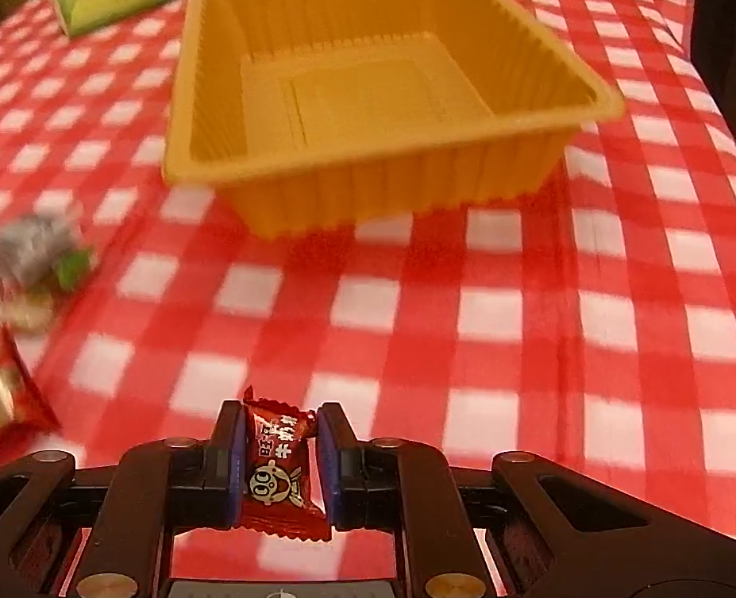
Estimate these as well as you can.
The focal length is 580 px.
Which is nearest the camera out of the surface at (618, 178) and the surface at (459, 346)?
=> the surface at (459, 346)
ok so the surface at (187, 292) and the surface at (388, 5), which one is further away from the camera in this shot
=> the surface at (388, 5)
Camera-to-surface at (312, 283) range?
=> about 0.281 meters
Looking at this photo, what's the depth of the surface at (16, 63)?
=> about 0.524 meters
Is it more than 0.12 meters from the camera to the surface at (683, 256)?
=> yes
